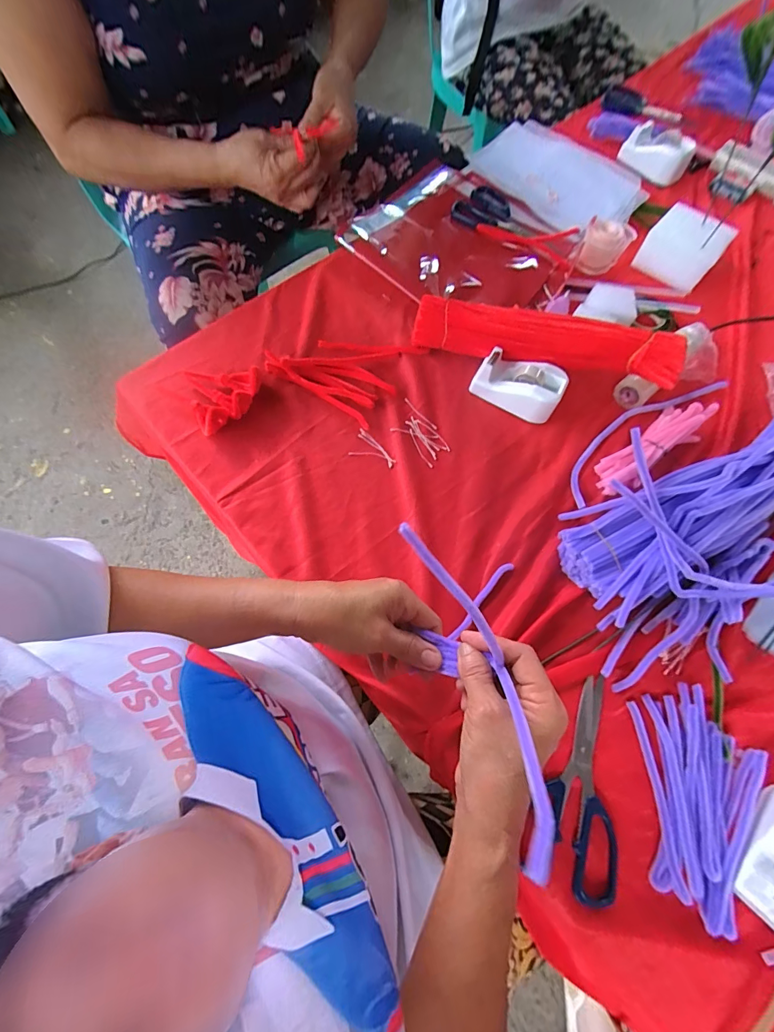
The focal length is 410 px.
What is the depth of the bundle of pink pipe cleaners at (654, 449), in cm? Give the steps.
Edges: (601, 493), (716, 402)
True size ≈ 16.4 cm
Apparent size = √((716 - 601)² + (493 - 402)²) = 147 px
Depth = focal length · true size / apparent size = 410 · 16.4 / 147 = 45.7 cm
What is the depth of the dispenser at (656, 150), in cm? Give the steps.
Edges: (631, 133), (685, 171)
True size ≈ 10.2 cm
Apparent size = √((685 - 631)² + (171 - 133)²) = 66 px
Depth = focal length · true size / apparent size = 410 · 10.2 / 66 = 63.4 cm
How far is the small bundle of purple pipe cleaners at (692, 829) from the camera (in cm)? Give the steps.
Edges: (692, 685), (723, 939)
True size ≈ 21.4 cm
Apparent size = √((723 - 692)² + (939 - 685)²) = 256 px
Depth = focal length · true size / apparent size = 410 · 21.4 / 256 = 34.3 cm
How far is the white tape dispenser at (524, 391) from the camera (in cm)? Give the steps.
Edges: (480, 365), (559, 403)
True size ≈ 10.2 cm
Apparent size = √((559 - 480)² + (403 - 365)²) = 88 px
Depth = focal length · true size / apparent size = 410 · 10.2 / 88 = 47.5 cm
